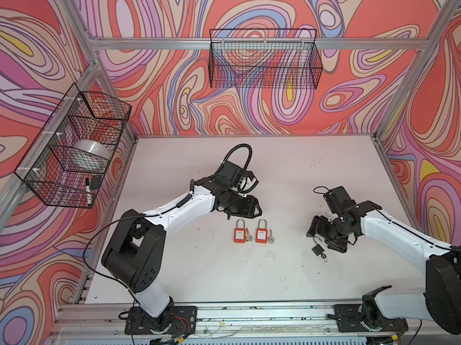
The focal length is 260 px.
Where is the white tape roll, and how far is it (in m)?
(85, 154), 0.704 m
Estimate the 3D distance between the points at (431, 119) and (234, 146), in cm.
73.0
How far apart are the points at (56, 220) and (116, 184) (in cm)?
34.4
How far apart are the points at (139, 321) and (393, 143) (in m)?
1.20
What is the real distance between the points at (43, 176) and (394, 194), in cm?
119.4
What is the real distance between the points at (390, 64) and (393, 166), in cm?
45.0
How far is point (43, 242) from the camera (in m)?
0.72
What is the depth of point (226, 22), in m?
0.90
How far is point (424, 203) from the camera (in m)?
0.97
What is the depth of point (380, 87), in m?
1.10
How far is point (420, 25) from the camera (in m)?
0.91
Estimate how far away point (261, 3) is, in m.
0.86
